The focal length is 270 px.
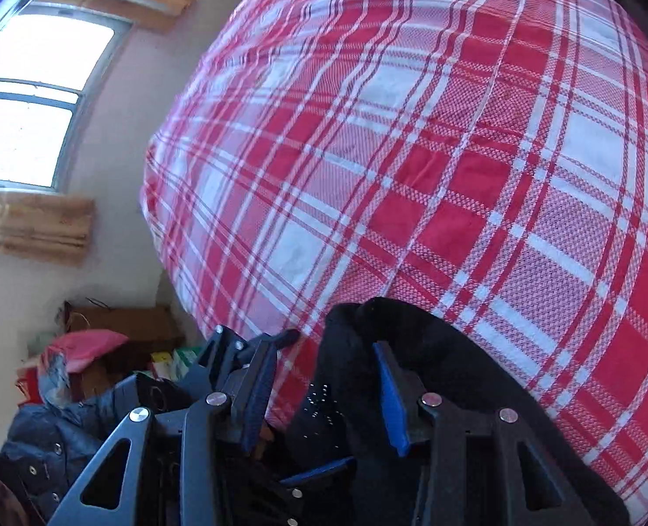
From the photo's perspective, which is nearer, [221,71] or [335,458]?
[335,458]

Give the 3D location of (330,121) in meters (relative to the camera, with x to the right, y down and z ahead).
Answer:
(0.006, -0.126, 0.215)

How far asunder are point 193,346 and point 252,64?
4.835 feet

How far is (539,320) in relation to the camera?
101 millimetres

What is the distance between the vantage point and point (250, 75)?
1.025 ft

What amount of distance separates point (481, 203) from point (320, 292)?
5.01 inches

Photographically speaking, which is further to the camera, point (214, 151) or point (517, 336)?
point (214, 151)

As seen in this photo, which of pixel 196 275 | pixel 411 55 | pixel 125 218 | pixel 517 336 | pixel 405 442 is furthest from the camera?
pixel 125 218

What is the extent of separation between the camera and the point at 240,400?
74mm

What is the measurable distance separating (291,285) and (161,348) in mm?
1608

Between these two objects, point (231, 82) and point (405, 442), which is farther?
point (231, 82)

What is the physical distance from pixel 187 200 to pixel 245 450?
374 millimetres

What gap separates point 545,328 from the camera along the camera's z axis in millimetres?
98

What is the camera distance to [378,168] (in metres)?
0.184

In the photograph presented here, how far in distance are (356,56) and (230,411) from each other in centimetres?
29.1

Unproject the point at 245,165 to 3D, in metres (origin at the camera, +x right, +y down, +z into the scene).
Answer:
(-0.085, -0.108, 0.272)

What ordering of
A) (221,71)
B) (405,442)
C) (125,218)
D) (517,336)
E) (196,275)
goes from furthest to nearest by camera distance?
(125,218)
(221,71)
(196,275)
(517,336)
(405,442)

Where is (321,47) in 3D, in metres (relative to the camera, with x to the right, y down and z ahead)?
(-0.002, -0.247, 0.235)

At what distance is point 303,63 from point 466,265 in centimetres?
27.9

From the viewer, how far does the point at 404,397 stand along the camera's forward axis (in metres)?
0.075

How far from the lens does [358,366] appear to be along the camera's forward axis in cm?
13.5

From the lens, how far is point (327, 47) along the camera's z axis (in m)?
0.230

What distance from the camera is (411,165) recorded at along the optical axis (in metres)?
0.168
